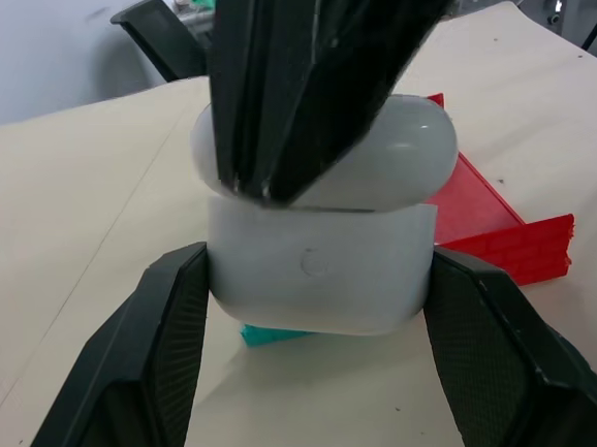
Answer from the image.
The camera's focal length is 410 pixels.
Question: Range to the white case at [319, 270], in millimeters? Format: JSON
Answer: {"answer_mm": 84}

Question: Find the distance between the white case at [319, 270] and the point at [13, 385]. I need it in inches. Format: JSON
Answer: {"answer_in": 9.5}

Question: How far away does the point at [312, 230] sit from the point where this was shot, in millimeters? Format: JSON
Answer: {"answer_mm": 83}

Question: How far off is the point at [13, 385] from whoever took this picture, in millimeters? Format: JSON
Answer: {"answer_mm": 229}

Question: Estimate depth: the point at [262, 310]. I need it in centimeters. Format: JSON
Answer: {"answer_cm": 8.8}

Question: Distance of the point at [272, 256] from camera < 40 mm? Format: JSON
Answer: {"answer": false}

